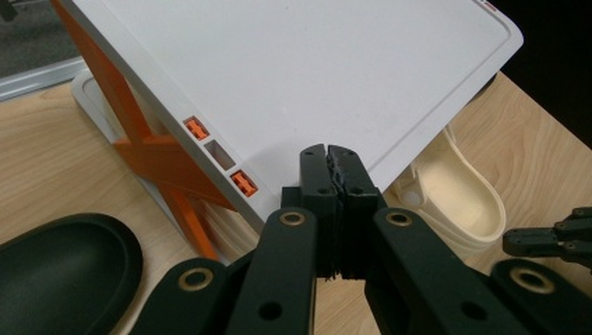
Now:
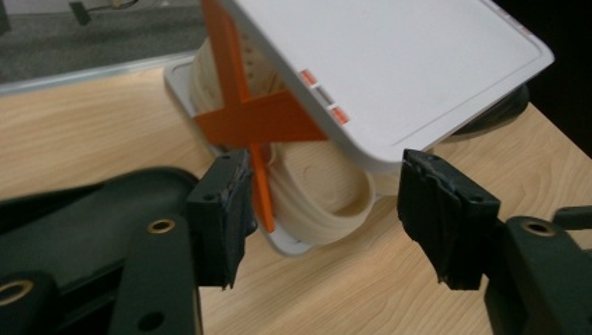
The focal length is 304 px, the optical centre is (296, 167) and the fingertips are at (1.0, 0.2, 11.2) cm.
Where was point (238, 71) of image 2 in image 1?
[129, 105]
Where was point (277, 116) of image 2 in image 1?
[181, 167]
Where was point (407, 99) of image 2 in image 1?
[343, 133]
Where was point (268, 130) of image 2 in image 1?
[182, 179]
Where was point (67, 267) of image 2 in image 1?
out of view
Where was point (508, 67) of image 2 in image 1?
[473, 60]
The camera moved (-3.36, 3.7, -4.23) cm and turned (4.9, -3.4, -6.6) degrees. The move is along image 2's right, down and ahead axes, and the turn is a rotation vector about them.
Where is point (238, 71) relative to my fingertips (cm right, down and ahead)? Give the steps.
In image 1: (129, 105)
Lens distortion: small
Without the rotation = (129, 105) rotated by (-4.9, 3.4, 6.6) degrees = (160, 116)
Shift in x = 160 − 238 = -78 px
Pixels from centre = 160 − 296 = -136 px
Depth = (focal length × move right − pixels from centre × move ahead) ÷ shift = (304 × (-3.36) − (-136) × (-4.23)) ÷ (-78) = (-1021.44 − 575.28) ÷ (-78) = -1596.72 ÷ (-78) = 20.5 cm
Right of the camera = (x − centre x) × depth ÷ focal length = (238 − 296) × 20.5 ÷ 304 = -3.9 cm
Down from the camera = (y − centre y) × depth ÷ focal length = (71 − 167) × 20.5 ÷ 304 = -6.5 cm
From the fingertips = (right, down, depth) − fingertips = (-3.9, -6.5, 20.5) − (1.0, 0.2, 11.2) = (-4.9, -6.7, 9.3) cm
If I closed now, would that point be between the fingertips? no
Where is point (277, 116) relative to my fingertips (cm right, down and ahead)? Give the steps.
In image 1: (181, 167)
Lens distortion: small
Without the rotation = (181, 167) rotated by (-4.9, 3.4, 6.6) degrees = (200, 181)
Shift in x = 200 − 277 = -77 px
Pixels from centre = 200 − 296 = -96 px
Depth = (focal length × move right − pixels from centre × move ahead) ÷ shift = (304 × (-3.36) − (-96) × (-4.23)) ÷ (-77) = (-1021.44 − 406.08) ÷ (-77) = -1427.52 ÷ (-77) = 18.5 cm
Right of the camera = (x − centre x) × depth ÷ focal length = (277 − 296) × 18.5 ÷ 304 = -1.2 cm
Down from the camera = (y − centre y) × depth ÷ focal length = (116 − 167) × 18.5 ÷ 304 = -3.1 cm
From the fingertips = (right, down, depth) − fingertips = (-1.2, -3.1, 18.5) − (1.0, 0.2, 11.2) = (-2.2, -3.3, 7.3) cm
If I closed now, would that point be between the fingertips? no
